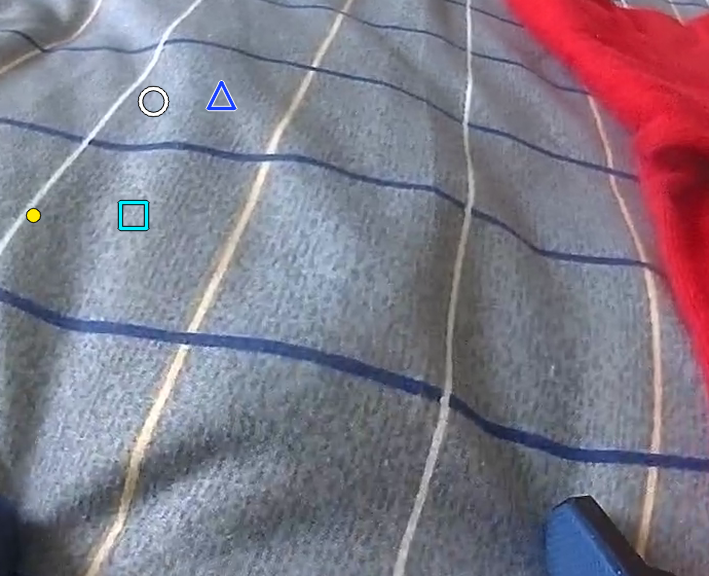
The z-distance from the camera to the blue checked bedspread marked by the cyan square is 130 mm.
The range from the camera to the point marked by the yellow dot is 127 mm.
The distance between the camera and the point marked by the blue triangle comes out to 165 mm.
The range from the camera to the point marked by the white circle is 161 mm.
